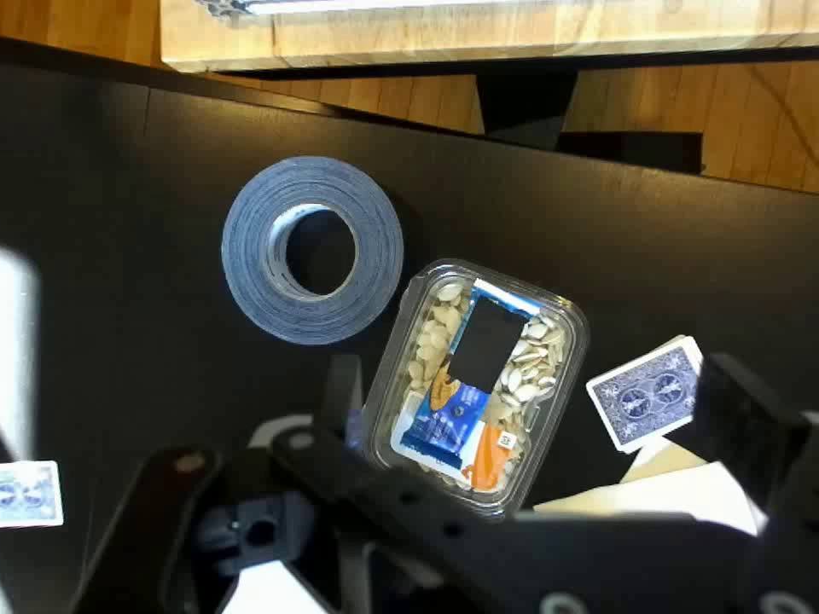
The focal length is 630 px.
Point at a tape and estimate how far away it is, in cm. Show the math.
Location: (309, 184)
Edges: (282, 339), (341, 162)
Apparent size = √((341 - 282)² + (339 - 162)²) = 187 px
Actual size ≈ 15.4 cm
Distance from the camera = focal length × actual size / apparent size = 630 × 15.4 / 187 = 51.9 cm
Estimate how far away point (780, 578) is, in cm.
7.3
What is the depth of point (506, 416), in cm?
48.5
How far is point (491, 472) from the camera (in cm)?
48.1
